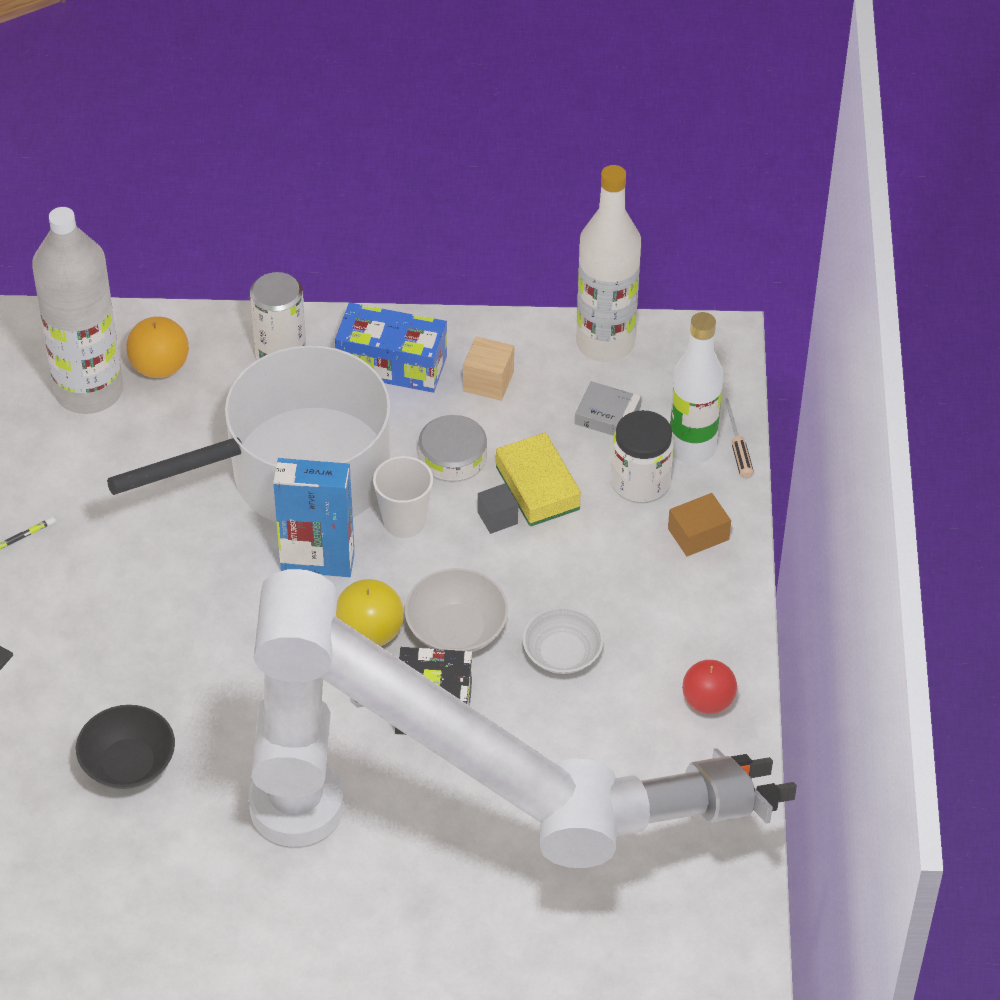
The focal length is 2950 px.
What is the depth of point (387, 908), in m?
3.278
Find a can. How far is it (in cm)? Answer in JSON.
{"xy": [453, 447], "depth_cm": 365.0}
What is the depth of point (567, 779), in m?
3.145
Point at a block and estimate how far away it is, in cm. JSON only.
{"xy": [699, 524], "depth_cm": 357.2}
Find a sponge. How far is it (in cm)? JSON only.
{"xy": [538, 479], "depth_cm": 361.8}
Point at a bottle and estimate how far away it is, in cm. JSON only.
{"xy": [697, 394], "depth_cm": 357.8}
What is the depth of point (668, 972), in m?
3.230
